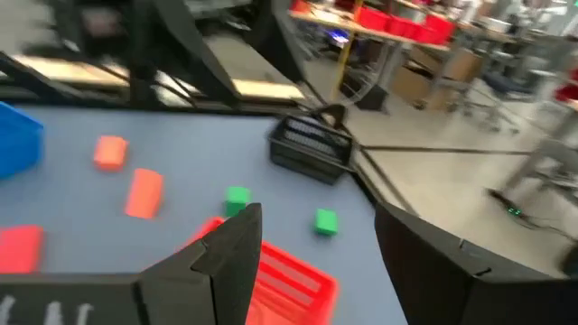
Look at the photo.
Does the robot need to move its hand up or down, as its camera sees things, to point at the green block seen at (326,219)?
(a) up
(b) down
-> b
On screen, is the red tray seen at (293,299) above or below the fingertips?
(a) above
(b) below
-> b
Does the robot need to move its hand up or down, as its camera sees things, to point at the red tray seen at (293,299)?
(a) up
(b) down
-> b
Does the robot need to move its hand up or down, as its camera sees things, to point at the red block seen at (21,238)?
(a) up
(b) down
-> b
